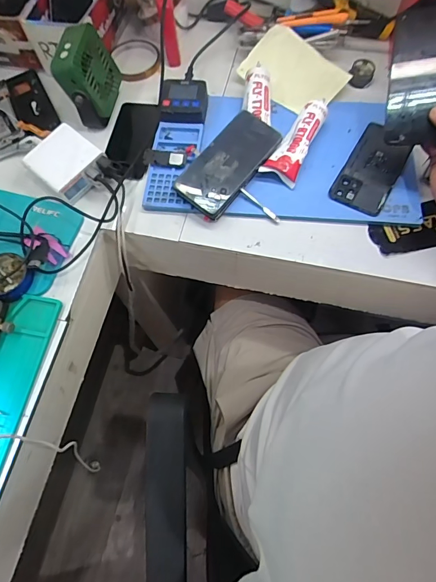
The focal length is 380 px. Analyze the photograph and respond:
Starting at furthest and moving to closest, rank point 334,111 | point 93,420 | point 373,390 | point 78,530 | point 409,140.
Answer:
point 93,420 > point 78,530 > point 334,111 > point 409,140 > point 373,390

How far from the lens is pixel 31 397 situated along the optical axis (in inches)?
17.61

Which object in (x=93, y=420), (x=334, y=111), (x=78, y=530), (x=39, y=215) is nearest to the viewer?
(x=39, y=215)

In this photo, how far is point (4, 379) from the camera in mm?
456

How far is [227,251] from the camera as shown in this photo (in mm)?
522

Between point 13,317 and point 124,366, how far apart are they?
767 mm

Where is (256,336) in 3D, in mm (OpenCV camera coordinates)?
(62, 73, 621)

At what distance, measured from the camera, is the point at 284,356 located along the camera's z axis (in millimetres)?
615

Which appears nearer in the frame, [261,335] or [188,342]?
[261,335]

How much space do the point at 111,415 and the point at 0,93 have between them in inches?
35.35

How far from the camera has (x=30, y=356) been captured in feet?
1.532

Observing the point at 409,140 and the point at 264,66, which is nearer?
the point at 409,140

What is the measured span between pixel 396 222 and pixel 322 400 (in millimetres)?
337

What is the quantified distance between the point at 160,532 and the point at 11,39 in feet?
2.528

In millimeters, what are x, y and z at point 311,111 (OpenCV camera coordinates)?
(135, -259, 553)

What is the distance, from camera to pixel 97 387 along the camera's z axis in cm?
124.0

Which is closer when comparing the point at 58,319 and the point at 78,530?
the point at 58,319

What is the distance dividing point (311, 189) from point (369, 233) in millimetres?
100

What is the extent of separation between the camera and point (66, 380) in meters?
0.515

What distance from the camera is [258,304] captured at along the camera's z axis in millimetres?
663

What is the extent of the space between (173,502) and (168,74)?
2.190ft

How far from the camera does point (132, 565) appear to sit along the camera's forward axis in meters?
1.030

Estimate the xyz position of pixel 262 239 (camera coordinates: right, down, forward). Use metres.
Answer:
(0.060, -0.069, 0.521)
